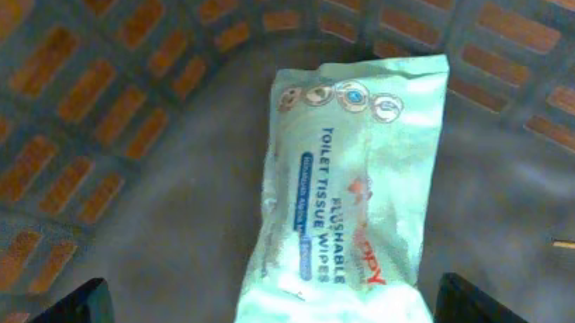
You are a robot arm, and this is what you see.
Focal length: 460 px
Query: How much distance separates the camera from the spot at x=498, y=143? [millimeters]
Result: 195 millimeters
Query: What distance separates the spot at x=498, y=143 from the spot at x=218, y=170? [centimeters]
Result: 12.5 centimeters
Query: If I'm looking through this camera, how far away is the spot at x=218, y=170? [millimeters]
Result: 216 millimeters
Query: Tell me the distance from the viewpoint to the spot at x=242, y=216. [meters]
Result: 0.210 meters
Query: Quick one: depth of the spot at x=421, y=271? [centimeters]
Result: 19.3 centimeters
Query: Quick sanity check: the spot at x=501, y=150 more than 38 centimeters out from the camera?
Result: No
